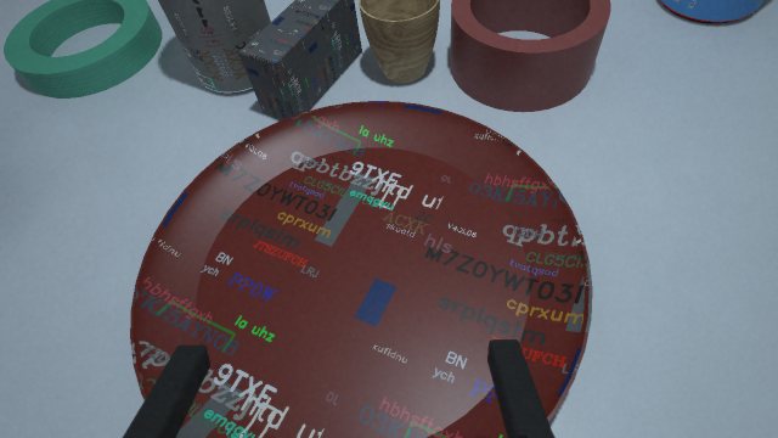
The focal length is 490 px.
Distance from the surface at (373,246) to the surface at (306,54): 13.8cm
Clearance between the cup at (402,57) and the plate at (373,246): 3.2cm
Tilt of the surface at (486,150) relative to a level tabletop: 30°
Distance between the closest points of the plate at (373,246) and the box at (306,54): 0.8cm
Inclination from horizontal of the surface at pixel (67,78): 89°
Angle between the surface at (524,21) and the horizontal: 90°
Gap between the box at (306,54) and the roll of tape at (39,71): 12.5cm
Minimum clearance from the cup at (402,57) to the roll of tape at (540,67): 0.8cm
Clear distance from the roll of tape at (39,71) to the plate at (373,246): 14.6cm
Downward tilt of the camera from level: 56°
